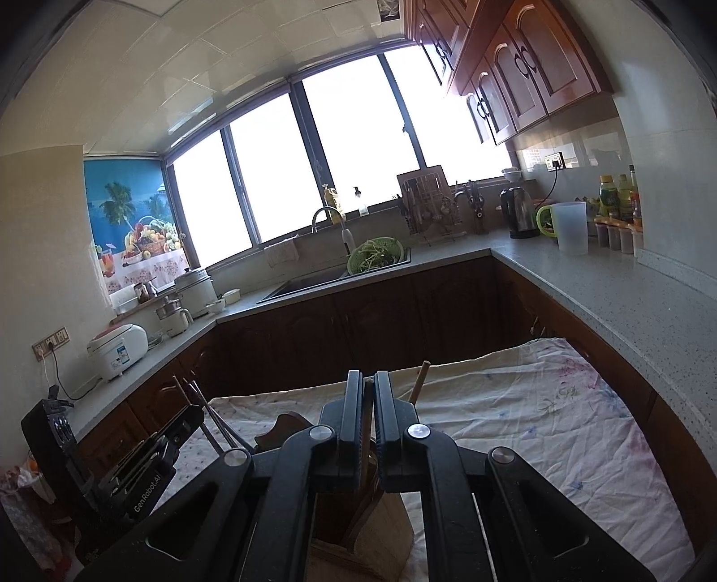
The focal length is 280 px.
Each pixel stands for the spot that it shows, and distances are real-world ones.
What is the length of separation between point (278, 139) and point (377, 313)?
1509 mm

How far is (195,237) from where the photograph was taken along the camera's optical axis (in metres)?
2.027

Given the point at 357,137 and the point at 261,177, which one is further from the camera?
the point at 261,177

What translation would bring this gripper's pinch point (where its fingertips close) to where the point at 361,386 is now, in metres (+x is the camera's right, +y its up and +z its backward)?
(-0.002, 0.005, 0.022)

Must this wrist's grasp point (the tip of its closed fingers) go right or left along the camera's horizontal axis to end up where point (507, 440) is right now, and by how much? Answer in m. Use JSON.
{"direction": "right", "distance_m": 0.182}

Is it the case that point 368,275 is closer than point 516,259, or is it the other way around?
point 516,259

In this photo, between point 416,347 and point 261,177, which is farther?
point 261,177

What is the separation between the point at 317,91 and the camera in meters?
1.515

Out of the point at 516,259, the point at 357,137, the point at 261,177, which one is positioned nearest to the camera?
the point at 516,259

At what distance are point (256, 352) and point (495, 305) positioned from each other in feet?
3.974

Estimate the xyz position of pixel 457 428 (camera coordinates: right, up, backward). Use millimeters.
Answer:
(130, -169, -344)

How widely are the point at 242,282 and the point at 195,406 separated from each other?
1875 mm

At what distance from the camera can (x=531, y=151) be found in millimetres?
1246

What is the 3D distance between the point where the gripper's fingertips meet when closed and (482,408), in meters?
0.309

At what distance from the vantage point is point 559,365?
0.357 meters

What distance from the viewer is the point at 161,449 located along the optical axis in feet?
0.436

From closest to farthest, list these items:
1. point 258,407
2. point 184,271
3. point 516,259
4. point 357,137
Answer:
1. point 258,407
2. point 516,259
3. point 357,137
4. point 184,271

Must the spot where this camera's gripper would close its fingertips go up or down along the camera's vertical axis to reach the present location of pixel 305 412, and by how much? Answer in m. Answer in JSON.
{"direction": "down", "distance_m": 0.156}

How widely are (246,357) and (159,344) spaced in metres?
0.541

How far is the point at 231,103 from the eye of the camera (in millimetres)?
1531

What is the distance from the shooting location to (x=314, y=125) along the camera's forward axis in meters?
1.610

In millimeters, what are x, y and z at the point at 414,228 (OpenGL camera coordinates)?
(271, 419, -1421)

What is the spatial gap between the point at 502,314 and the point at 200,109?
241.8 centimetres

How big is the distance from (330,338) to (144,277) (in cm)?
149.4

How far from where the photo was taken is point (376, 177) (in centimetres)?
168.2

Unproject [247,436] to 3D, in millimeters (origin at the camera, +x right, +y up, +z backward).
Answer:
(-221, -244, -449)

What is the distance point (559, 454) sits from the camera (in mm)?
231
